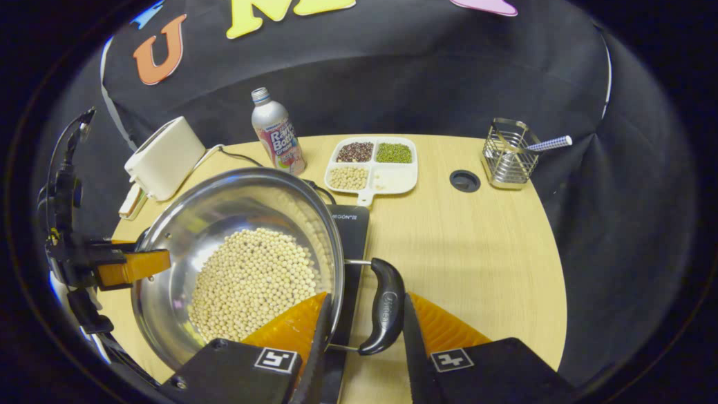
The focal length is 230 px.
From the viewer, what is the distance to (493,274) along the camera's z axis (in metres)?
0.223

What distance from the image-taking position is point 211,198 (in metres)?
0.221

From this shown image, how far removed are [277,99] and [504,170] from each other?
21.77 inches

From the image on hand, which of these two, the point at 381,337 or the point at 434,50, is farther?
the point at 434,50

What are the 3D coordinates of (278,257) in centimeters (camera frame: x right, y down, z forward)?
(-8.6, 6.6, 22.0)

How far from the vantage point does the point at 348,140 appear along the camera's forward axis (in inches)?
17.34

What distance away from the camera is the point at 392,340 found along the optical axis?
108 millimetres

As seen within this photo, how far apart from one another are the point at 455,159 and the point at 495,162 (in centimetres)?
8.4

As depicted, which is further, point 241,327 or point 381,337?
point 241,327

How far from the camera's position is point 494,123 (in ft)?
0.895

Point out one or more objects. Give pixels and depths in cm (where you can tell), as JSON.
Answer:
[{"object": "wire holder", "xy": [510, 153]}, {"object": "steel pot", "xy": [223, 199], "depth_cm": 22.6}, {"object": "table", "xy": [464, 181], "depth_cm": 33.1}, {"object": "bottle", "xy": [276, 132], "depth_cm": 33.0}, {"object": "cooktop", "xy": [350, 232], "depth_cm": 25.0}, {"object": "toaster", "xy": [164, 157]}]

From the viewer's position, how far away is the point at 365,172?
1.207 ft

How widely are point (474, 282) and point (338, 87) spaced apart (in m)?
0.521

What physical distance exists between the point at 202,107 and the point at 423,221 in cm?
72.8

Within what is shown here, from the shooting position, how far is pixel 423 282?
0.779 feet

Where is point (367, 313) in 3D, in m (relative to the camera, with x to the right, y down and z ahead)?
(0.009, 0.137, 0.212)

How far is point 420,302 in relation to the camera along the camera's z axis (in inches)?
4.66

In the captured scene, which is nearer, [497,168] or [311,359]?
[311,359]
